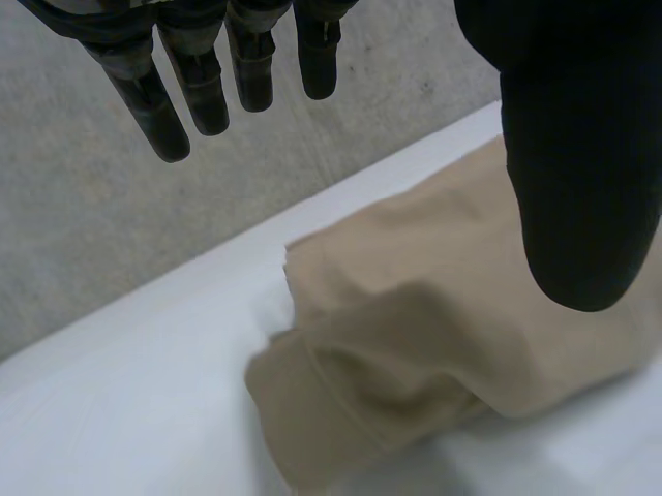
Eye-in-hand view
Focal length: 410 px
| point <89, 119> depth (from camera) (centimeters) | 52.4 |
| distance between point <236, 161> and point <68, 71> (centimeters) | 23.0 |
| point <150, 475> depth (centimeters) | 25.6 |
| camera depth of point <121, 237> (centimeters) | 57.2 |
